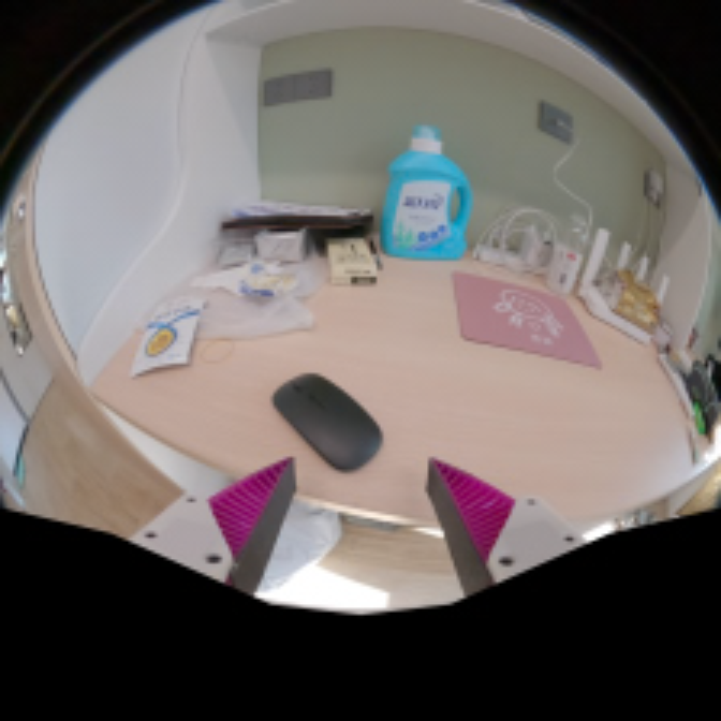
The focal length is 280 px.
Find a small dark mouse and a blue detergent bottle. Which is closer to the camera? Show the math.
Small dark mouse: pixel (323, 413), depth: about 23.4 cm
Blue detergent bottle: pixel (416, 214), depth: about 46.2 cm
Comparison: 23.4 < 46.2
Closer: small dark mouse
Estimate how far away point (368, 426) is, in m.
0.232
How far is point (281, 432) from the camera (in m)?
0.242
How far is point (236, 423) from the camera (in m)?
0.246
